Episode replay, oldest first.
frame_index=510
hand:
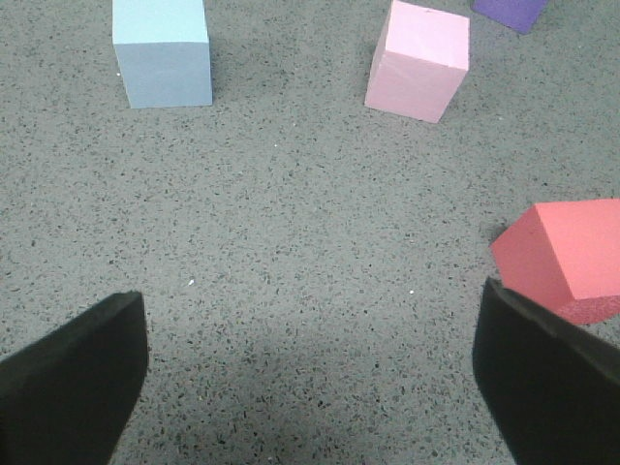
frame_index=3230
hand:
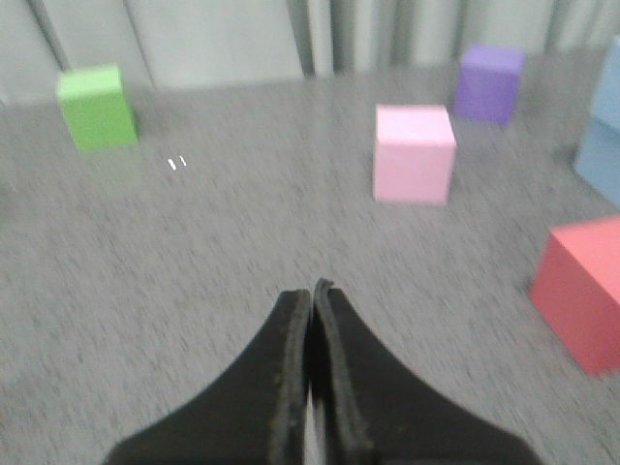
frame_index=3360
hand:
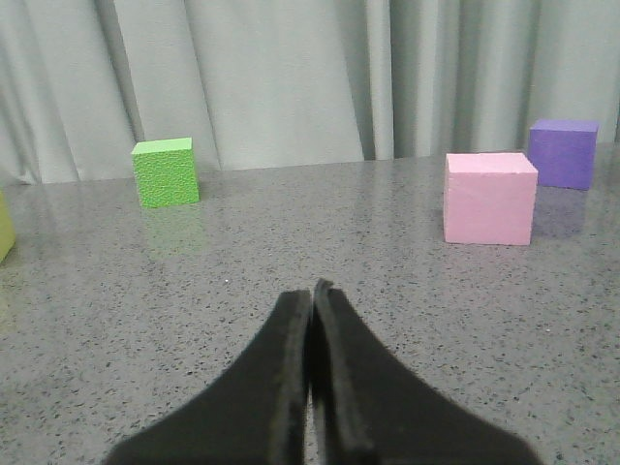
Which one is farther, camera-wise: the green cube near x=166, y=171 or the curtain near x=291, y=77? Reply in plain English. The farther one is the curtain.
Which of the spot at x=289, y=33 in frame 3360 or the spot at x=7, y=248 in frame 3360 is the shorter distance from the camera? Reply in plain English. The spot at x=7, y=248 in frame 3360, it seems.
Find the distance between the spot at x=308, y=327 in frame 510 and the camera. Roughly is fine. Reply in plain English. Somewhere near 29 cm.
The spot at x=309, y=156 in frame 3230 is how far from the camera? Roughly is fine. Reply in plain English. Close to 49 cm.
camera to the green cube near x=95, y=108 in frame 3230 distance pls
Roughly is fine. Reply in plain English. Approximately 48 cm.
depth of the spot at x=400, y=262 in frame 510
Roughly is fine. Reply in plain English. Roughly 32 cm.
